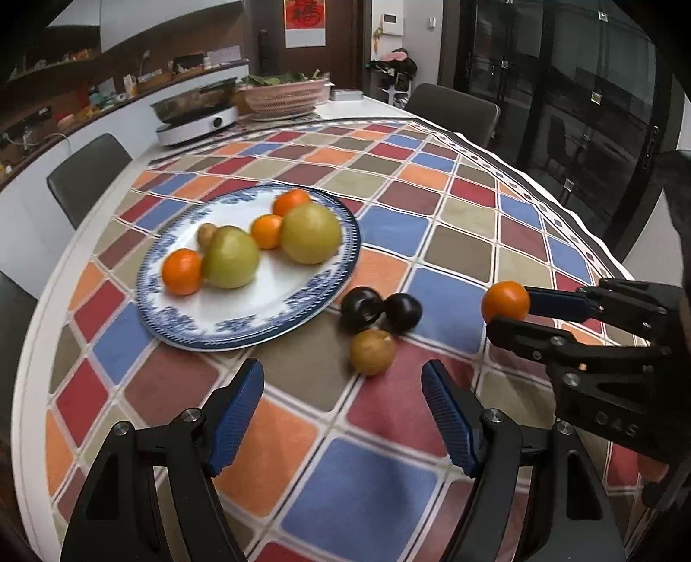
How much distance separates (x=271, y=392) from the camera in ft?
0.50

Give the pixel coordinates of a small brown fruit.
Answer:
(206, 234)

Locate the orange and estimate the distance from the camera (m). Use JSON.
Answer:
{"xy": [505, 301], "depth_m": 0.132}

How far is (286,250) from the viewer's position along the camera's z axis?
0.656 ft

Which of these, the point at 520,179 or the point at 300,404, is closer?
the point at 300,404

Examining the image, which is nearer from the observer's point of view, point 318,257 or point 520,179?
point 318,257

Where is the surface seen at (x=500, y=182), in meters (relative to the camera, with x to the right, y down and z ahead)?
(0.267, -0.189, 0.362)

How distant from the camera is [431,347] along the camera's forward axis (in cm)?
17.3

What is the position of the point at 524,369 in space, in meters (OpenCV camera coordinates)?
(0.134, 0.056, 0.157)

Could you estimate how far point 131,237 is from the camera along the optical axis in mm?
269

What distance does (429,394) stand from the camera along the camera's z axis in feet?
0.34

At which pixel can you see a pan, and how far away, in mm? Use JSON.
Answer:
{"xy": [197, 115], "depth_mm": 493}

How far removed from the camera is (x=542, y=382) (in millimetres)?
149

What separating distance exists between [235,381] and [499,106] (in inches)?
72.93

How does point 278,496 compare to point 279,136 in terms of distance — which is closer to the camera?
point 278,496

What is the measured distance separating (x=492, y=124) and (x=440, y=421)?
71.9 centimetres

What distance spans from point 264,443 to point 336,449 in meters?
0.04

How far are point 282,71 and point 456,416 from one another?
2.42m

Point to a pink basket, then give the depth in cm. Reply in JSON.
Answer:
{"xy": [283, 95], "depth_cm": 50.4}

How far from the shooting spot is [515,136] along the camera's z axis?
109.5cm

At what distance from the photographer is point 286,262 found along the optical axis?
222 millimetres

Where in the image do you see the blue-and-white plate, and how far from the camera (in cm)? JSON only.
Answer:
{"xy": [242, 333], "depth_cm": 16.6}
